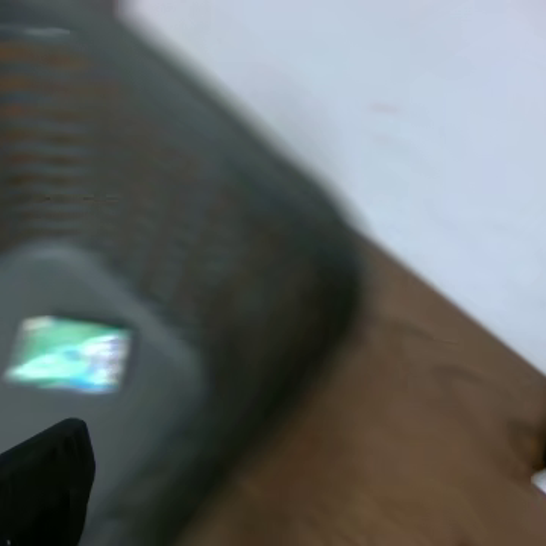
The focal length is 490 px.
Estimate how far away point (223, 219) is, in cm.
33.9
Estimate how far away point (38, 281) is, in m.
0.450
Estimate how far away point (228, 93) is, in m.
0.628
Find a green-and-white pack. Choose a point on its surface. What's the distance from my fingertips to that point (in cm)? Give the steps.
Where the fingertips would meet: at (311, 448), depth ≈ 9.5 cm
Green-and-white pack: at (69, 354), depth ≈ 42.9 cm
Ahead = object depth - fingertip depth = 42.9 - 9.5 = 33.4 cm
Right of the fingertips ≈ -21.6 cm
Down from the fingertips ≈ 3.7 cm
Total distance = √(ahead² + right² + down²) = √(33.4² + (-21.6)² + 3.7²) = 39.9 cm
